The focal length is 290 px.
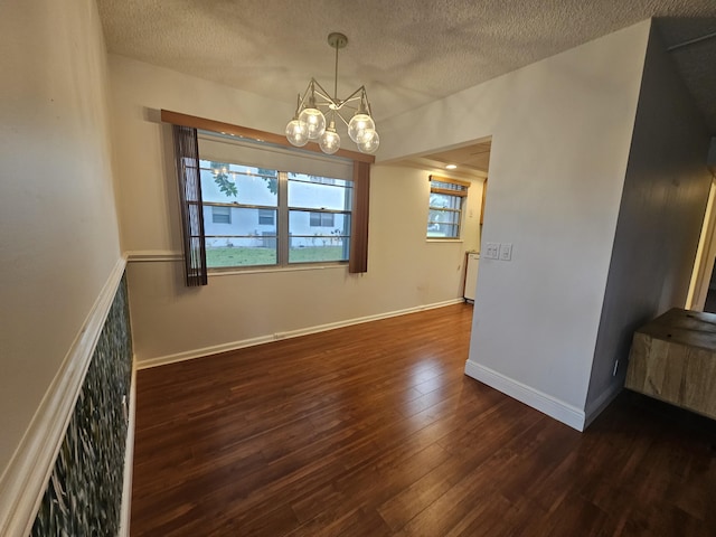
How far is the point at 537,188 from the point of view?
2.15 meters

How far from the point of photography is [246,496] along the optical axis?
1463mm

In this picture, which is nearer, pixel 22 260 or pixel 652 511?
pixel 22 260

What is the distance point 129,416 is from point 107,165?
1496mm

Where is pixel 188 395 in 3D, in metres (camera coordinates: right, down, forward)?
(-1.30, 0.97, 2.24)

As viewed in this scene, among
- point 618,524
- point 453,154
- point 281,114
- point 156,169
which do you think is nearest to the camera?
point 618,524

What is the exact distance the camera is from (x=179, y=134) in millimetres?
2449

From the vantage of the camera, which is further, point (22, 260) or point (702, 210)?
point (702, 210)

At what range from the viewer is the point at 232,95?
2691 millimetres

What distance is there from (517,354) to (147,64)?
375 centimetres

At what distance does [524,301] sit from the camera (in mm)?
2289

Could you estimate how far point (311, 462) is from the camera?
1.67 m

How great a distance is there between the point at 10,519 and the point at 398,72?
277cm

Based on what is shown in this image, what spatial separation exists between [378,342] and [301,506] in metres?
2.02

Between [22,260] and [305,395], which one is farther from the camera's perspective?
[305,395]

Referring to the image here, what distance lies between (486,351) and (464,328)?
140 centimetres

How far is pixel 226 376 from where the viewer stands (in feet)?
8.27

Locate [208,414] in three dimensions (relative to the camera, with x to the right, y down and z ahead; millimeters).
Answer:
(-1039, 1016, 2039)

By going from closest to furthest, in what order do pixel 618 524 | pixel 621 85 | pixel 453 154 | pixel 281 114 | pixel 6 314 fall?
pixel 6 314, pixel 618 524, pixel 621 85, pixel 281 114, pixel 453 154

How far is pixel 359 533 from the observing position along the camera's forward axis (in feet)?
4.30

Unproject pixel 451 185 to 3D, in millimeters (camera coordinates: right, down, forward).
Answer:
(1562, -1394, 4902)

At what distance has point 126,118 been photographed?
7.65ft

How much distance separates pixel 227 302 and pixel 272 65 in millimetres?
2142
